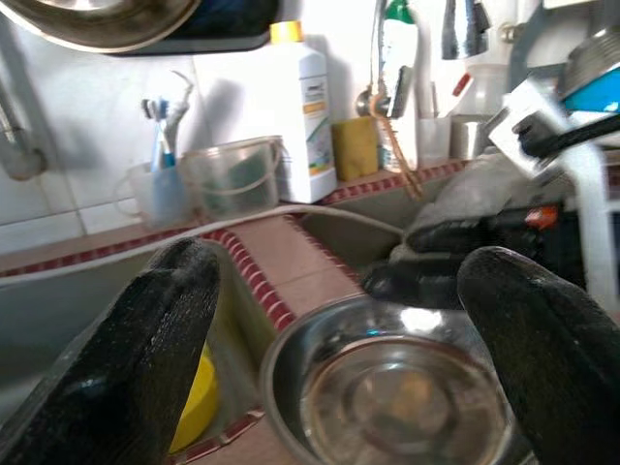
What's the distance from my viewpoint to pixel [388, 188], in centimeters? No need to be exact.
59 centimeters
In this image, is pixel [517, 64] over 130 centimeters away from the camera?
no
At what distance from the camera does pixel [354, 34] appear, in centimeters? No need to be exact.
58 centimeters
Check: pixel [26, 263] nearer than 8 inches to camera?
no
